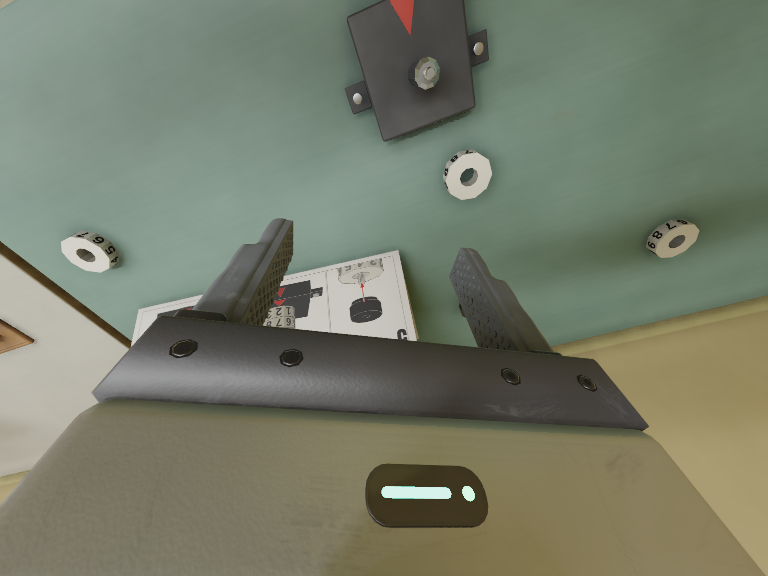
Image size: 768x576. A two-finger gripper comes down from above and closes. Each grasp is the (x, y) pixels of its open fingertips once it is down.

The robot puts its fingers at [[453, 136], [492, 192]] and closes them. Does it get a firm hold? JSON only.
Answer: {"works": true}

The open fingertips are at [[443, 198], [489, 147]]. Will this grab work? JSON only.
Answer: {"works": true}

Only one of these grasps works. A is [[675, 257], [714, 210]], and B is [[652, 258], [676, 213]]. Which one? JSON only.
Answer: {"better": "B", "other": "slips"}

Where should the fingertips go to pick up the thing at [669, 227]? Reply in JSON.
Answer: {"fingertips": [[645, 257], [694, 213]]}

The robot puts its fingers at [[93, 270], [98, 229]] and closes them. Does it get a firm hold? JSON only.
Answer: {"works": true}

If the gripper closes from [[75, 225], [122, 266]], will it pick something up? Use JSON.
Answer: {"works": true}

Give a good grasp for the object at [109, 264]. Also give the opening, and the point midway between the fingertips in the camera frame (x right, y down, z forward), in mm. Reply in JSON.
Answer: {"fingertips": [[65, 227], [121, 270]], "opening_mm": 74, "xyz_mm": [-392, -51, 378]}

